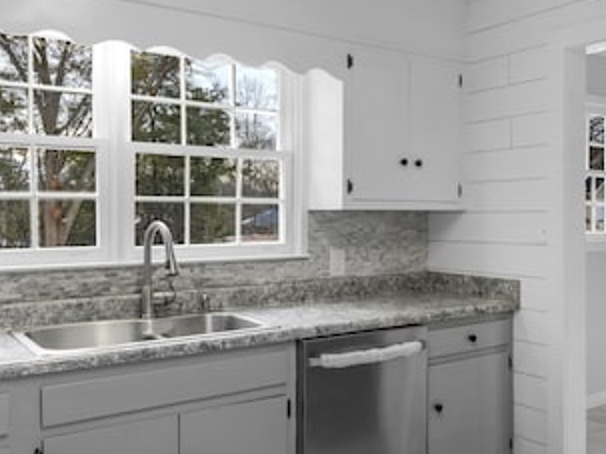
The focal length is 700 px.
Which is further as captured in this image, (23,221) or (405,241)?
(405,241)

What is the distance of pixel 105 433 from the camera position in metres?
2.28

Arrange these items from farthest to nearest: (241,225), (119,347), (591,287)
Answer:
(591,287), (241,225), (119,347)

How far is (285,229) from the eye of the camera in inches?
136

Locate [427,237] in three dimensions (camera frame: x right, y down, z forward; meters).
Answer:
(0.71, 0.05, 3.91)

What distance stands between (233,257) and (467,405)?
1291 mm

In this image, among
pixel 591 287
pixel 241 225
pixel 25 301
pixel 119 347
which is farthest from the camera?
pixel 591 287

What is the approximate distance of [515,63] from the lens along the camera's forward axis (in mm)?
3387

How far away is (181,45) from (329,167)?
0.94 meters

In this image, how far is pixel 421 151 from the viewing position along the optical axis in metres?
3.51

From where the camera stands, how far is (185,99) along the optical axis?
10.4 ft

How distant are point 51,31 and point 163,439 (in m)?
1.47

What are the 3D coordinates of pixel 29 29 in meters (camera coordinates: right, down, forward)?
(-0.95, -0.69, 2.48)

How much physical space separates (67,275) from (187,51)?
3.30 ft

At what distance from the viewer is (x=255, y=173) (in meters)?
3.40

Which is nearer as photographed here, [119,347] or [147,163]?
[119,347]

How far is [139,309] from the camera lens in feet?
9.60

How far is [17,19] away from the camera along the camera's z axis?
8.07 feet

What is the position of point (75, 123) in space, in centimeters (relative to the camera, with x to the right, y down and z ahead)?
(-93, -43, 292)

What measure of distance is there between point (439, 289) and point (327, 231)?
74 cm

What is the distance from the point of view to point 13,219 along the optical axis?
2.79 m

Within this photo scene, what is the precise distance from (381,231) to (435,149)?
53 centimetres

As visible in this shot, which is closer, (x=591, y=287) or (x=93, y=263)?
(x=93, y=263)
